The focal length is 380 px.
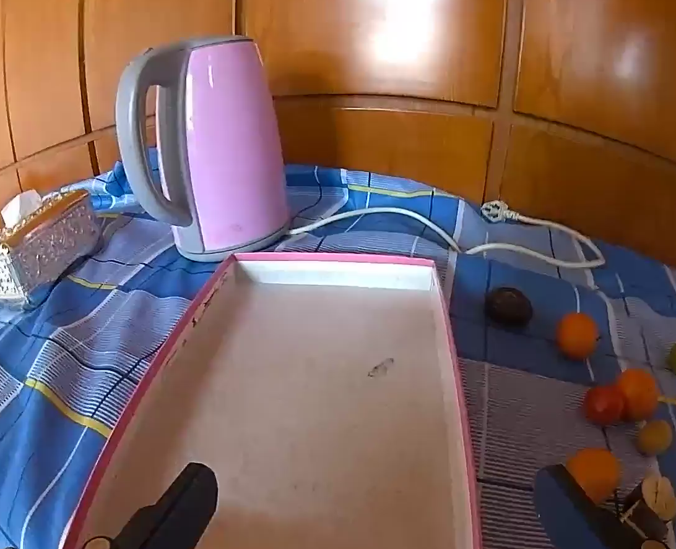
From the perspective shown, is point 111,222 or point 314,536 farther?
point 111,222

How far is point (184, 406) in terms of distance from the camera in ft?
0.730

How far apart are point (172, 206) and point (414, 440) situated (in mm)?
306

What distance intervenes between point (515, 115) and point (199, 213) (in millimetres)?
422

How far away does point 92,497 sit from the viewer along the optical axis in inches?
5.42

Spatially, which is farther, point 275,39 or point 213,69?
point 275,39

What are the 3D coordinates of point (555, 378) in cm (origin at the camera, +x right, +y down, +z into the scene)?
(16.6, 7.4, 24.7)

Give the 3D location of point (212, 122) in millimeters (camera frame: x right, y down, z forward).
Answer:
(-123, -153, 339)

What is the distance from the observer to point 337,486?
0.174 m

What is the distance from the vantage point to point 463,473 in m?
0.153

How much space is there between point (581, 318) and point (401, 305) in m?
0.153

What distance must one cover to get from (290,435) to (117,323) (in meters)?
0.218

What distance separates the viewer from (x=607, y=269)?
1.261ft

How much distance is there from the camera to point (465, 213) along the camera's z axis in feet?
1.579

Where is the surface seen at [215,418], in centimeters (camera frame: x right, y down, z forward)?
(-7.8, 8.6, 21.5)

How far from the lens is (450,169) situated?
51.7 cm

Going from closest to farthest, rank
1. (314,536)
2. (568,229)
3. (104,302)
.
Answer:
(314,536)
(104,302)
(568,229)

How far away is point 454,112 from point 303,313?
0.367 metres

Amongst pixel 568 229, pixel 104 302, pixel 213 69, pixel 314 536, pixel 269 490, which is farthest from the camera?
pixel 568 229

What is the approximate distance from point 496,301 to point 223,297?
23.4cm

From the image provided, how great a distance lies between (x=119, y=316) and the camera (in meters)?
0.326

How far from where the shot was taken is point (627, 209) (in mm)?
445

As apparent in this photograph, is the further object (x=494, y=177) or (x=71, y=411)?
(x=494, y=177)
